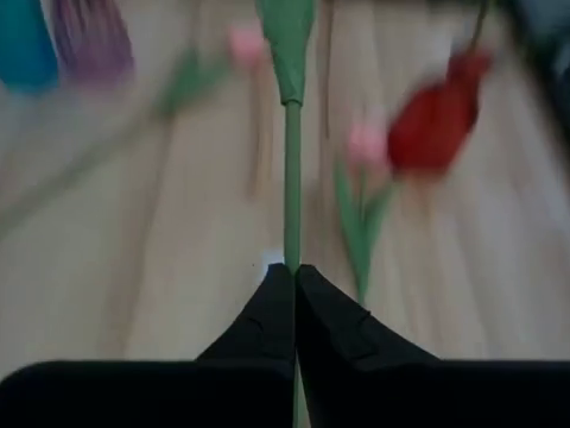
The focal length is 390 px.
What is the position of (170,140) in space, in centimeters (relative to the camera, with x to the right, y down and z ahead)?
(-10.4, -6.6, 34.1)

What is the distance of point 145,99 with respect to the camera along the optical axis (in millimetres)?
363

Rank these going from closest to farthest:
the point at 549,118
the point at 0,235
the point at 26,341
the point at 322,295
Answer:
the point at 322,295, the point at 26,341, the point at 0,235, the point at 549,118

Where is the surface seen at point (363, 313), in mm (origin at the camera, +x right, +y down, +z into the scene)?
(15, 19, 77)

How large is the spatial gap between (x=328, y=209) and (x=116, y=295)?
0.582 ft

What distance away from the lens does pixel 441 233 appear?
329 millimetres

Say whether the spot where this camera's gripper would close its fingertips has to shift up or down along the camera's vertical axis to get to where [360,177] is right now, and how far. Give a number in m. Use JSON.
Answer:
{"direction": "up", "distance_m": 0.051}

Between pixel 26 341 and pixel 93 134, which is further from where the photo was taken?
pixel 93 134

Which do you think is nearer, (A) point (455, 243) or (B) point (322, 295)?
(B) point (322, 295)

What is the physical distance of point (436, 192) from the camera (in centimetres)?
35.1

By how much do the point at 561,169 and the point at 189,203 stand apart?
0.349 meters

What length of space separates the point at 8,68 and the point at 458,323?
1.412 ft

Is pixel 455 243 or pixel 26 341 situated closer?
pixel 26 341

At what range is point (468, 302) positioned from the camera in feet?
0.986

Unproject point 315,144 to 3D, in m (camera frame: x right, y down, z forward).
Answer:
(0.027, -0.064, 0.361)

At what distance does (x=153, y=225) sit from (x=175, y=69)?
0.182m

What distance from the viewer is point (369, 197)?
336mm

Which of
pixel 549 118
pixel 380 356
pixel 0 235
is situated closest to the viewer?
pixel 380 356

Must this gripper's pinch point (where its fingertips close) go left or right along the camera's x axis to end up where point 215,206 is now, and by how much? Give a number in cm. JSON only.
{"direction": "left", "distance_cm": 6.0}

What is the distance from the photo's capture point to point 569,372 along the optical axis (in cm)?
3.7

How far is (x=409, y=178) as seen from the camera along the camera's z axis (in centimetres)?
35.4

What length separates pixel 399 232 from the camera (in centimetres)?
32.4

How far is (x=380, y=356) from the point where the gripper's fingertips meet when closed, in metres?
0.051

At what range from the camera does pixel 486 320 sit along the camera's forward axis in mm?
295

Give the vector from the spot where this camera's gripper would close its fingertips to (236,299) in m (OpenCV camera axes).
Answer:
(-0.038, 0.042, 0.167)

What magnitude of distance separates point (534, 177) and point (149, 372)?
42.1 cm

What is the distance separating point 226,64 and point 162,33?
0.086m
